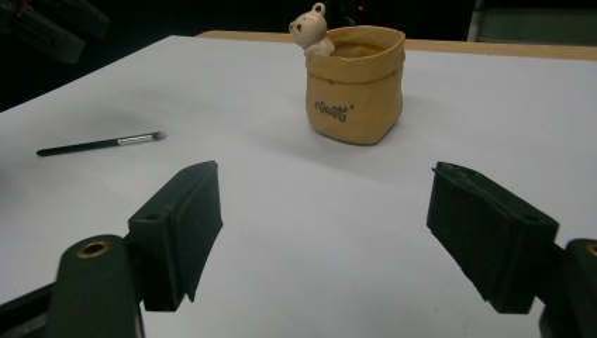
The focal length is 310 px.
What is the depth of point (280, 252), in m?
0.19
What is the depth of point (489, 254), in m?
0.08
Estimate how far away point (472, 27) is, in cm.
139.9
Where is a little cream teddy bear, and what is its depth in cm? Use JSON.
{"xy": [307, 28], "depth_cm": 22.5}
